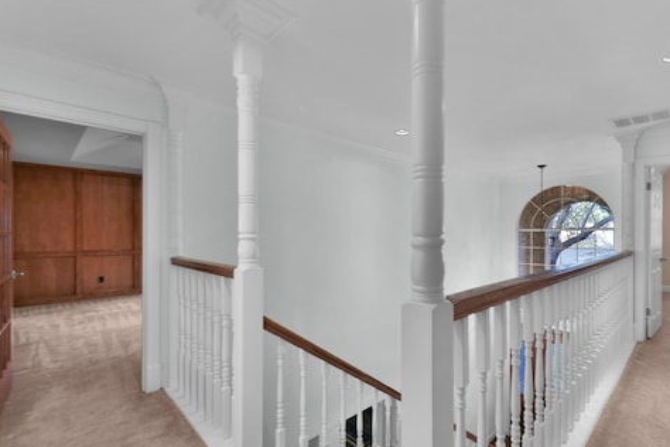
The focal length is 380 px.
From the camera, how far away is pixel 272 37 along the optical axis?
2085 millimetres

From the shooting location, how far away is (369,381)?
2.38 metres

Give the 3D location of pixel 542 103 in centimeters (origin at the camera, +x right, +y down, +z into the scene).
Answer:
(177, -101, 304)

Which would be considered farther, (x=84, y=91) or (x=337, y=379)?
(x=337, y=379)

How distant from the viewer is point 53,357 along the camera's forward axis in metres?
3.81

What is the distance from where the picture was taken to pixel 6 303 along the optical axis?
3096 mm

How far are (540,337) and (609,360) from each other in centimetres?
180

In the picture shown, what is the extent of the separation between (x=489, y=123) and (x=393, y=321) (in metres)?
2.78

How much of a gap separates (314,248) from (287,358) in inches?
45.8

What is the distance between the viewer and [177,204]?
3001 mm

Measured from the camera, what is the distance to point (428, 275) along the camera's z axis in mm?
1000

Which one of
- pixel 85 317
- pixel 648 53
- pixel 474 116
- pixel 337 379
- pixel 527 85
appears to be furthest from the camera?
pixel 85 317

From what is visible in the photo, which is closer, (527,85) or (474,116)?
(527,85)

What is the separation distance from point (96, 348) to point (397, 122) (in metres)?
3.73

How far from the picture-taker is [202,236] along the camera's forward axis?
3.18 m

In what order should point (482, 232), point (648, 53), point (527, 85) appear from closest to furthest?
point (648, 53)
point (527, 85)
point (482, 232)

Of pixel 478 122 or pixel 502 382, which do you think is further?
pixel 478 122

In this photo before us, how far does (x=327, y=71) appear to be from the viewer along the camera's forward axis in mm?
2642

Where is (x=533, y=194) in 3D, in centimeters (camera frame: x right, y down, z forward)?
(356, -51, 634)

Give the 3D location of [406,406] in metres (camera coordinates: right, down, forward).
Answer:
(0.21, 0.52, 1.04)

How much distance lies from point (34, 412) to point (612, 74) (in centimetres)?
444

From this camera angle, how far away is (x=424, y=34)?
101 centimetres

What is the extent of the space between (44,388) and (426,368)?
10.7 feet
